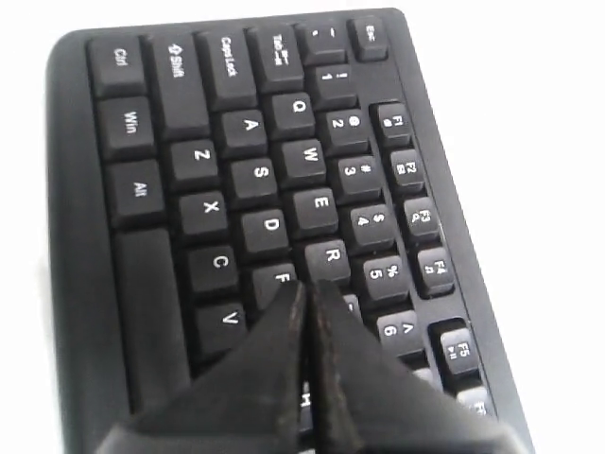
Could you estimate how far the keyboard located at (141, 189) is from the fingertips of the gripper?
(A) 3.7 cm
(B) 7.6 cm
B
